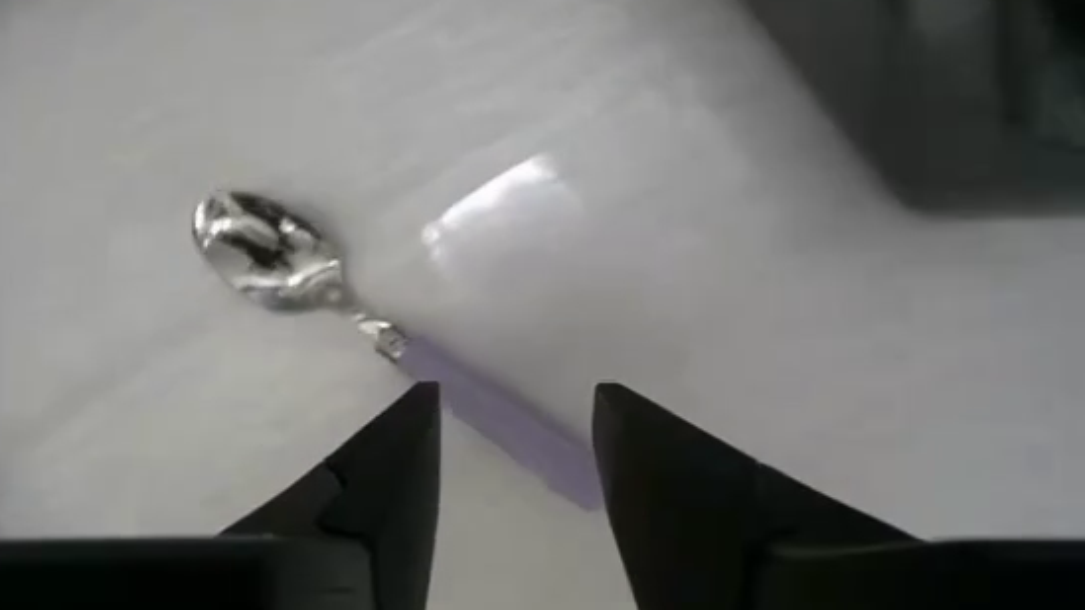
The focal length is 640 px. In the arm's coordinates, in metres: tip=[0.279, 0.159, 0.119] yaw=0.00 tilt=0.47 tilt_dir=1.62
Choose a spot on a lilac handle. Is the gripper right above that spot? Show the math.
Lilac handle: at (506, 421)
Going straight down, the gripper lands at: (498, 396)
Gap right in the picture ≈ 0.003 m
Gap up in the picture ≈ -0.008 m
Picture right, in the arm's axes = (cos(yaw), sin(yaw)) = (cos(0.00), sin(0.00)) = (1.000, 0.000)
Picture up, in the arm's axes = (-sin(yaw), cos(yaw)) = (0.000, 1.000)
Move = gap right × picture right + gap up × picture up = 0.003 × (1.000, 0.000) + (-0.008) × (0.000, 1.000) = (0.003, -0.008) m
Target = tip + move = (0.279, 0.159) + (0.003, -0.008) = (0.282, 0.151) m
Length of the move = √(0.003² + (-0.008)²) = 0.009 m
Lined up (within 0.02 m)? 0.009 < 0.02, so yes
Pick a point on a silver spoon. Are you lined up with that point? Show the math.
Silver spoon: at (279, 263)
Going straight down, the gripper lands at: (498, 396)
Gap right in the picture ≈ -0.071 m
Gap up in the picture ≈ 0.044 m
Picture right, in the arm's axes = (cos(yaw), sin(yaw)) = (cos(0.00), sin(0.00)) = (1.000, 0.000)
Picture up, in the arm's axes = (-sin(yaw), cos(yaw)) = (0.000, 1.000)
Move = gap right × picture right + gap up × picture up = -0.071 × (1.000, 0.000) + 0.044 × (0.000, 1.000) = (-0.071, 0.044) m
Target = tip + move = (0.279, 0.159) + (-0.071, 0.044) = (0.208, 0.203) m
Length of the move = √((-0.071)² + 0.044²) = 0.084 m
Lined up (within 0.02 m)? 0.084 ≥ 0.02, so no
